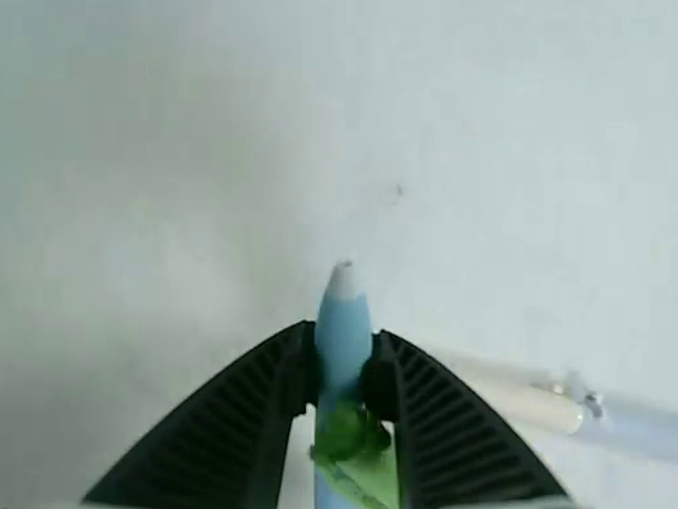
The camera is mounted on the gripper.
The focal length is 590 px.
Work out how far the surface at (242, 283) is from the camera's viewpoint.

It's 19 centimeters away.

How far into the scene is the blue pen located at (341, 303), counting from the camera?

About 12 centimeters from the camera.

Tell me the distance between the blue pen located at (341, 303) and the surface at (496, 168).

I'd say 10 centimeters.

What is the depth value of the surface at (496, 168)?

Close to 20 centimeters.

